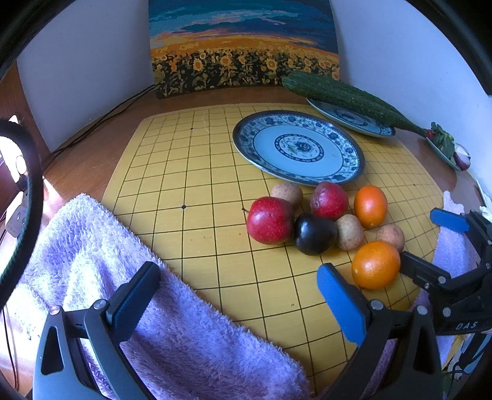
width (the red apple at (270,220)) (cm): 2.8
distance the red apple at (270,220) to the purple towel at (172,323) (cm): 8.2
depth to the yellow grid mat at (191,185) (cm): 16.4
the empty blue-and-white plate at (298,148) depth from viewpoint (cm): 19.2
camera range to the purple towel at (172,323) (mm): 87
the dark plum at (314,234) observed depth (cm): 10.7
